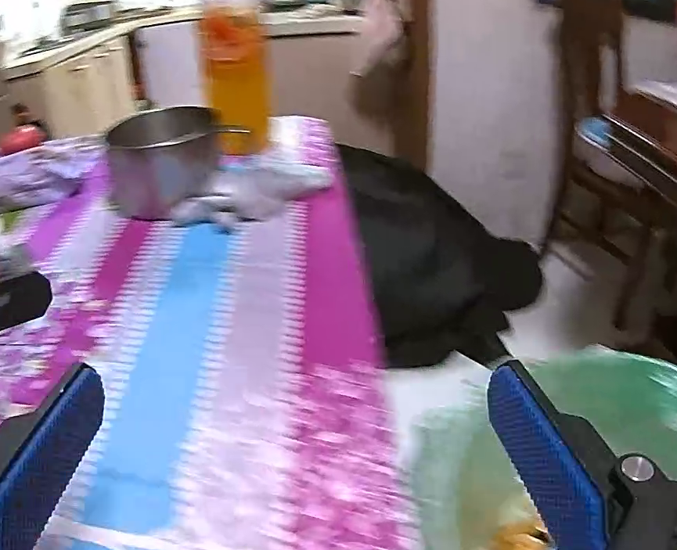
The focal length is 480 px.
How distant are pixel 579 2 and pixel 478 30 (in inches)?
14.90

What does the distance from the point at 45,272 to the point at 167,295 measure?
0.147 m

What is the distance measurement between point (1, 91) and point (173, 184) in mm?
1126

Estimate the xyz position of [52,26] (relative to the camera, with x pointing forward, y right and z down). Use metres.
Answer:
(2.381, -1.820, -1.575)

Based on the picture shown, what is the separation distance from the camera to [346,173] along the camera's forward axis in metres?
1.575

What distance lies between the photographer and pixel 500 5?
1.288 metres

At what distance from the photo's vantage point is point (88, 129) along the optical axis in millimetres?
1945

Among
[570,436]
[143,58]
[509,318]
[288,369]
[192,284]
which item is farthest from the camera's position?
[143,58]

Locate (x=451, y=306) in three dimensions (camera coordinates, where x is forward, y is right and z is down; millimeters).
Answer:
(1316, 316, 90)

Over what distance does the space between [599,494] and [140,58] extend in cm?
334.8

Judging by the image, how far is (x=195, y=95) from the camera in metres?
2.978

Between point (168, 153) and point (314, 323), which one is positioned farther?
point (168, 153)

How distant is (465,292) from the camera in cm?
134.9

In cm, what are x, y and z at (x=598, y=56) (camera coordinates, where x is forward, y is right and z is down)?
(134.7, 90.9, -71.3)

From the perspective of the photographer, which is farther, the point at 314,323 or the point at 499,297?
the point at 499,297

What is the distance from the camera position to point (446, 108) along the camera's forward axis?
1.469m

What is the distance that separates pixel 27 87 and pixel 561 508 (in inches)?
79.26

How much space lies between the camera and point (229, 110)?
1.965 feet

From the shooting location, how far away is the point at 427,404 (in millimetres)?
1216

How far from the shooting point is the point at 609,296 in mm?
1487

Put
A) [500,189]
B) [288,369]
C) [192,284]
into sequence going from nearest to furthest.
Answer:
[288,369], [192,284], [500,189]

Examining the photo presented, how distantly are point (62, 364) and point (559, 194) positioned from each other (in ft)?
5.171

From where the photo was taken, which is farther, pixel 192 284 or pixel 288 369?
pixel 192 284
